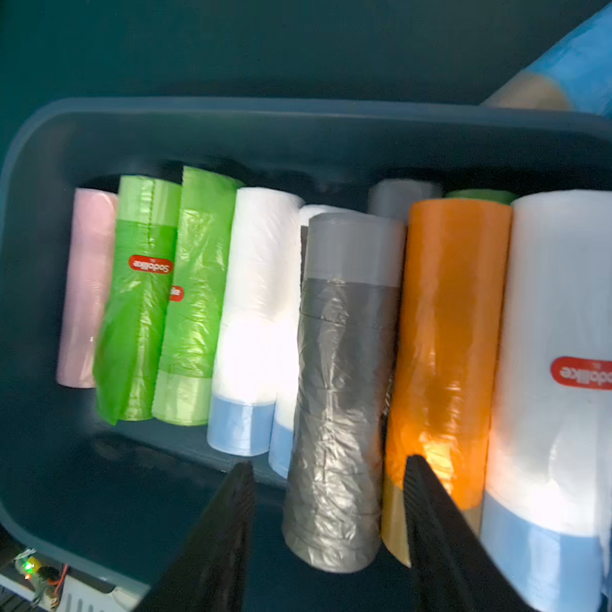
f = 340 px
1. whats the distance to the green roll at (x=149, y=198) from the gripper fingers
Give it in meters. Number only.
0.193
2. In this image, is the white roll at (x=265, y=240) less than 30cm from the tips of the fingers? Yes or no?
Yes
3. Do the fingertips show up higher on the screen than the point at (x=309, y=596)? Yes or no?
Yes
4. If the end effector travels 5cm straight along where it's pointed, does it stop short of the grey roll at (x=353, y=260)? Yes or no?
Yes
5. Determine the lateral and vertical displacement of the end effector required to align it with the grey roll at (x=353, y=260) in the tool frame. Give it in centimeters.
right 1.2; up 3.2
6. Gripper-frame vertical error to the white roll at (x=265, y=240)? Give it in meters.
up 0.023
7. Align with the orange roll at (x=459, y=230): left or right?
right
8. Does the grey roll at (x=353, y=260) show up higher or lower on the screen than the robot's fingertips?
Higher
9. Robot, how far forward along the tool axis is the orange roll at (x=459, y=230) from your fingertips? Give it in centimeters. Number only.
8.0
